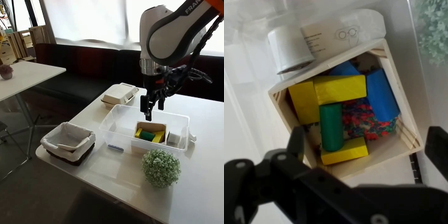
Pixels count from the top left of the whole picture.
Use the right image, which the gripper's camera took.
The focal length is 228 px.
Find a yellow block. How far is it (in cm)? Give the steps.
Position in the image: (349, 152)
Endpoints: (320, 157), (366, 145)
Apparent size = sqrt((366 - 320)^2 + (157 - 145)^2) = 48 px
Real size ≈ 6.0 cm
Depth = focal length * real size / apparent size = 228 * 6.0 / 48 = 28.5 cm
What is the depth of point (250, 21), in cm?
27.0
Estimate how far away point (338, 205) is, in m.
0.077
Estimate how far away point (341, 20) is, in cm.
27.9
